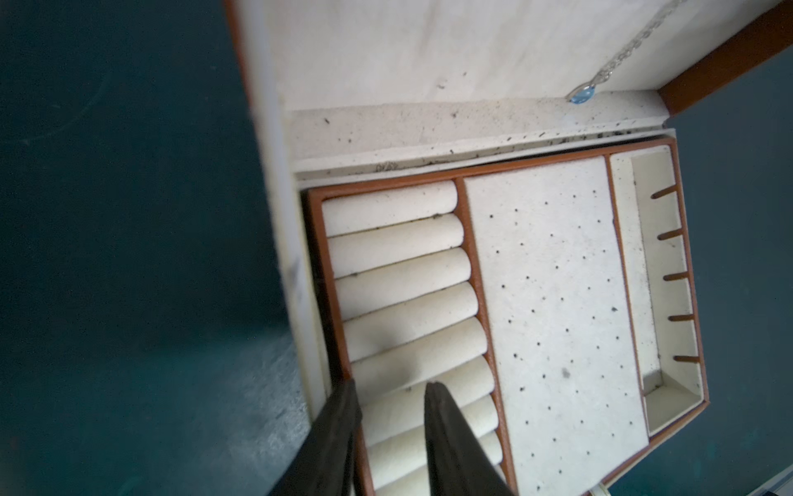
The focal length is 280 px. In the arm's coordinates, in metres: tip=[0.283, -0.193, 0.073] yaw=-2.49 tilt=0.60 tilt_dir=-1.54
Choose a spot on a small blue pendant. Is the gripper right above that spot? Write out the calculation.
Small blue pendant: pixel (581, 95)
Where the gripper would land: (390, 394)
Offset right in the image: about 0.097 m
Offset up in the image: about 0.115 m
Image right, in the arm's axes = (cos(yaw), sin(yaw)) = (cos(-2.49), sin(-2.49)) = (-0.795, -0.606)
Image up, in the arm's axes = (-sin(yaw), cos(yaw)) = (0.606, -0.795)
Move = offset right * image right + offset up * image up = 0.097 * (-0.795, -0.606) + 0.115 * (0.606, -0.795) = (-0.007, -0.150) m
New position = tip + move = (0.283, -0.193) + (-0.007, -0.150) = (0.276, -0.343) m
Length of the move = sqrt((-0.007)^2 + (-0.150)^2) = 0.150 m
Lined up (within 0.02 m)? 0.150 >= 0.02, so no
